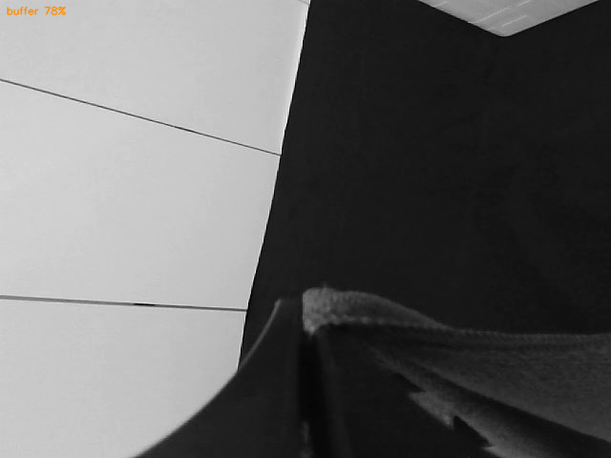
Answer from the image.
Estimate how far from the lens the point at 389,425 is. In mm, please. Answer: 73 millimetres
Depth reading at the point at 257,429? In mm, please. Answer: 72 millimetres
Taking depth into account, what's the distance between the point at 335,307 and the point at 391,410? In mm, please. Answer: 37 millimetres
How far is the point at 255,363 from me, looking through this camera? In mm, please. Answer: 91 millimetres
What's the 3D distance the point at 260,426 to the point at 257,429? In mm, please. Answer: 1 millimetre
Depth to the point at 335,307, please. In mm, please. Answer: 113 millimetres
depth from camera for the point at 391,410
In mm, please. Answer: 77 millimetres
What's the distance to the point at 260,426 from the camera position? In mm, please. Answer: 73 millimetres
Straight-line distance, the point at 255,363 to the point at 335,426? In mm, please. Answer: 22 millimetres
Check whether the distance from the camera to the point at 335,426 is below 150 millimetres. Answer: yep
